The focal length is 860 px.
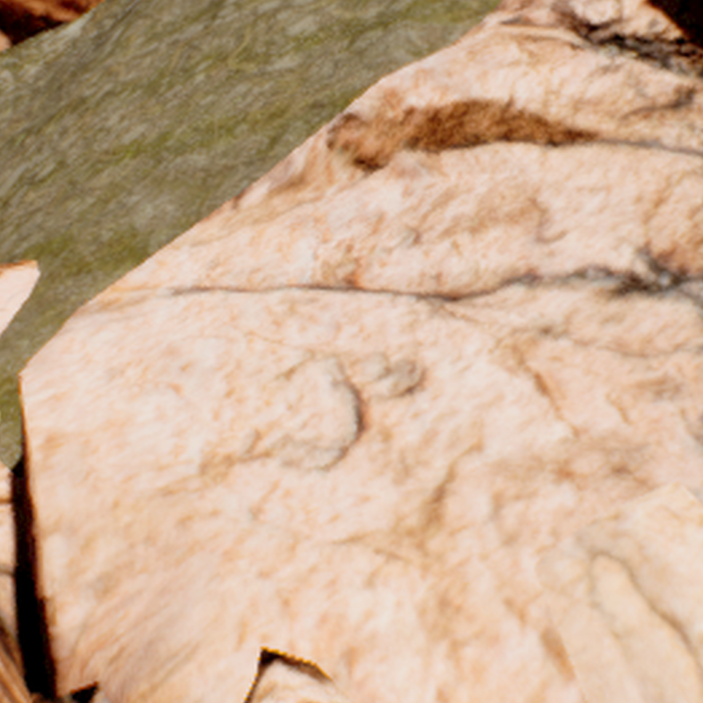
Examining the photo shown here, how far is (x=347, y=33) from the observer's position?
1561cm

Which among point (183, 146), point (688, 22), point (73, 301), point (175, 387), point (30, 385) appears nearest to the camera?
point (175, 387)

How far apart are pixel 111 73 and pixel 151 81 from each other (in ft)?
10.5

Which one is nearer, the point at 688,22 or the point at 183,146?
the point at 688,22

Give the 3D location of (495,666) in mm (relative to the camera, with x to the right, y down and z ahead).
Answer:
(952, 2053, 6228)

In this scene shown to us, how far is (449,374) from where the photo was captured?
8.35 metres

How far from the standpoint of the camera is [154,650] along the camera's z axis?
6.53 metres

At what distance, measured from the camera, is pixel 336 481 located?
25.0 ft

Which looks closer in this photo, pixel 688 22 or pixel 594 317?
pixel 594 317

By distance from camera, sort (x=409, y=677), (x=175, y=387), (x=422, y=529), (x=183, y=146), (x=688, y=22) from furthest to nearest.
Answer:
(x=183, y=146) > (x=688, y=22) > (x=175, y=387) > (x=422, y=529) > (x=409, y=677)

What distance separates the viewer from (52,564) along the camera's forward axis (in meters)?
7.50

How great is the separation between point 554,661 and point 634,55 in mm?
7148

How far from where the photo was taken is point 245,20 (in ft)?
62.6

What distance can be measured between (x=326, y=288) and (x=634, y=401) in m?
3.36

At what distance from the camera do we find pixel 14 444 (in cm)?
1062

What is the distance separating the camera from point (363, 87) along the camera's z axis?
13204 mm

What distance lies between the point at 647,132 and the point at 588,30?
1.87m

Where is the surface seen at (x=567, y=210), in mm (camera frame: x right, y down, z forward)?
(2342, -1580, 9291)

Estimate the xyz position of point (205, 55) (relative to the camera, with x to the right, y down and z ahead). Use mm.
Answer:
(-3396, -6891, 18911)

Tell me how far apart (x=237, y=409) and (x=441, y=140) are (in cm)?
423

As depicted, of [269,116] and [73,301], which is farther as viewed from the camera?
[269,116]

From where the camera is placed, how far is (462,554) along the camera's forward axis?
6955 millimetres

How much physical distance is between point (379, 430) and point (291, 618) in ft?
6.71
